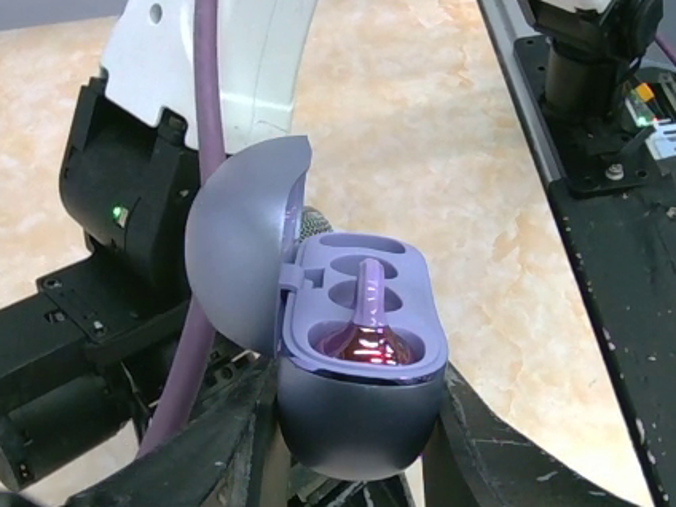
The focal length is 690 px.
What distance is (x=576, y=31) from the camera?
47.5 centimetres

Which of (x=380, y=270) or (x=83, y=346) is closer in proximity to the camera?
(x=380, y=270)

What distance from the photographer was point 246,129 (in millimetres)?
254

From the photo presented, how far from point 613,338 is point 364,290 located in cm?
37.1

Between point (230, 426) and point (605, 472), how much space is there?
349 mm

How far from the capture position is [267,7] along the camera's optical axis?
0.797ft

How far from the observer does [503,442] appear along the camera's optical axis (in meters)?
0.094

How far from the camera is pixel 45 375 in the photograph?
26.4 centimetres

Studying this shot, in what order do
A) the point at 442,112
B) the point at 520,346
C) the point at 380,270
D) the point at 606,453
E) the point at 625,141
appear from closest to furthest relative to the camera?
the point at 380,270 < the point at 606,453 < the point at 520,346 < the point at 625,141 < the point at 442,112

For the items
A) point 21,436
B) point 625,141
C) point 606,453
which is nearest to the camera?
point 21,436

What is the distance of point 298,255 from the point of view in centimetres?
13.0

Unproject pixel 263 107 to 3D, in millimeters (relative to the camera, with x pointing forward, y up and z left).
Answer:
(258, 54, 27)

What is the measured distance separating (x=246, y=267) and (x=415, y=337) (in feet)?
0.110

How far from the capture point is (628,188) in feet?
1.685

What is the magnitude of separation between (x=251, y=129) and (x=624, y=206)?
13.79 inches

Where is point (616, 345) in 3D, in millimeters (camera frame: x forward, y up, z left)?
(437, -59, -179)

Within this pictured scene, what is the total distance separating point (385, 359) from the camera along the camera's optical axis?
0.341ft

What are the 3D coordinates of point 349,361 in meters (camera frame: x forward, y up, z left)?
(0.102, -0.016, -0.002)

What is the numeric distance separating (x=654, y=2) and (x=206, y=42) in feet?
1.174

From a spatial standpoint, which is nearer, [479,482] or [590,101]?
[479,482]

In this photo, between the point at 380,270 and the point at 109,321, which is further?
the point at 109,321

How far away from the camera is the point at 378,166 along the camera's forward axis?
56.7 centimetres

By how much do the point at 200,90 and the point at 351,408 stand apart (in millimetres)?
158
